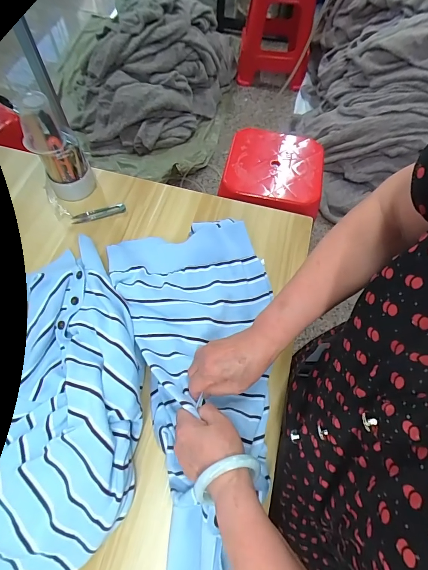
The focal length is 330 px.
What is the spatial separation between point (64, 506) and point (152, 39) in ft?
6.391

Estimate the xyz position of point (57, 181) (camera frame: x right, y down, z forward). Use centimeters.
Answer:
(-29.8, -19.6, 62.5)

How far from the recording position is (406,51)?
4.498 feet

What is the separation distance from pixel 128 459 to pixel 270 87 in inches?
92.34

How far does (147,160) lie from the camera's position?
5.551 ft

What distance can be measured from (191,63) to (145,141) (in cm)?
51.2

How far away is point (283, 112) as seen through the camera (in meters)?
2.006

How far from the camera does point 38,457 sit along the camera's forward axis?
39.5 cm

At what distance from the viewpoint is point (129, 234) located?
2.132 feet

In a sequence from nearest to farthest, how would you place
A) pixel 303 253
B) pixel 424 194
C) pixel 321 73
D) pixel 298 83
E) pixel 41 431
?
pixel 424 194, pixel 41 431, pixel 303 253, pixel 321 73, pixel 298 83

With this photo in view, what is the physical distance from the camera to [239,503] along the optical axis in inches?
11.18

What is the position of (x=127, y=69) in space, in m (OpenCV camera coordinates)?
(-0.442, -1.102, 1.681)

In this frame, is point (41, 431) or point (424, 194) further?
point (41, 431)

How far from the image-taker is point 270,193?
100.7 centimetres

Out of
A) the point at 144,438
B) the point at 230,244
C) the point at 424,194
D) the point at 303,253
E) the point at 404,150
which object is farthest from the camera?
the point at 404,150

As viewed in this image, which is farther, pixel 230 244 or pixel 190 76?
pixel 190 76

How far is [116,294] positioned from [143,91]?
1.553 metres

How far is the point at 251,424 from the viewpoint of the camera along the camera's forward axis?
1.404ft

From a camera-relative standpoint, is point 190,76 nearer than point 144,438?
No

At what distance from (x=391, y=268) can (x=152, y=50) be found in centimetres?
192.3

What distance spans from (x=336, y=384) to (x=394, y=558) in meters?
0.113

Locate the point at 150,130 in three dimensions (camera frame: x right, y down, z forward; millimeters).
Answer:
(-330, -802, 1706)

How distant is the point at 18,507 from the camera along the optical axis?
368mm
